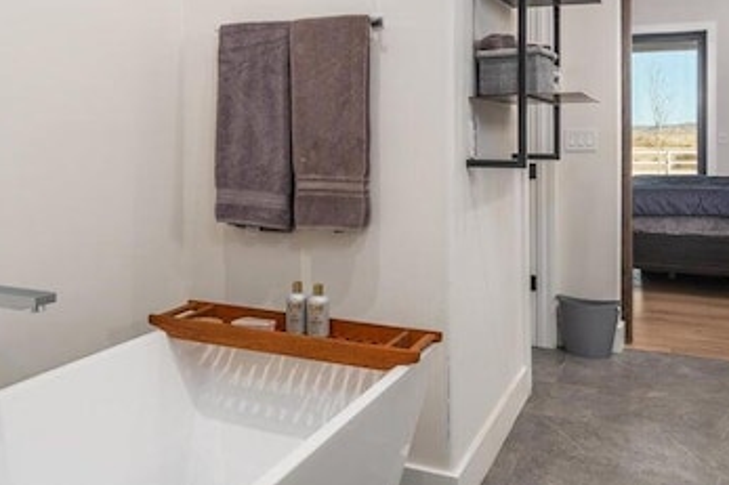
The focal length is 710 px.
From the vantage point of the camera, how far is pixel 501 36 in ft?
7.50

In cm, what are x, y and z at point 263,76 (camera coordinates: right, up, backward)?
(-31, 51, -215)

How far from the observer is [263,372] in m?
2.03

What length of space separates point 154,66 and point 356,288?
95 centimetres

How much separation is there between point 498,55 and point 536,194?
1640 mm

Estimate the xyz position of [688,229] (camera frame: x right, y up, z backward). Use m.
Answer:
(2.29, 0.11, -5.42)

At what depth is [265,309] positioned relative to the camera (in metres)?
2.28

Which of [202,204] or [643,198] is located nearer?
[202,204]

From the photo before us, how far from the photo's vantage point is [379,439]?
1.59 metres

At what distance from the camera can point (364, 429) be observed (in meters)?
1.48

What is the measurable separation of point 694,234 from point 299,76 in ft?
13.7

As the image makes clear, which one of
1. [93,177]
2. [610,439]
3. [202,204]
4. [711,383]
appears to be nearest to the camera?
[93,177]

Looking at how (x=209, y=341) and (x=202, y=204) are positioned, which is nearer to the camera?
(x=209, y=341)

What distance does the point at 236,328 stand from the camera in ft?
6.44

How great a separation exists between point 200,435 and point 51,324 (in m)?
0.53

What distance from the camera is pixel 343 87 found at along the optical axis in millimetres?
2067

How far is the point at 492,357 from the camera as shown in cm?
265

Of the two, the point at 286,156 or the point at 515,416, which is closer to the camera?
the point at 286,156

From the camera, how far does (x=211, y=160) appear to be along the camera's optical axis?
234 cm

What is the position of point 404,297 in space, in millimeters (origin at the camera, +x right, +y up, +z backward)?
(112, -159, -2165)

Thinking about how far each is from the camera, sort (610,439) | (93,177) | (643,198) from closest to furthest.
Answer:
(93,177)
(610,439)
(643,198)

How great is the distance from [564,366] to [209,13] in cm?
247

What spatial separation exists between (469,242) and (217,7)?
113 centimetres
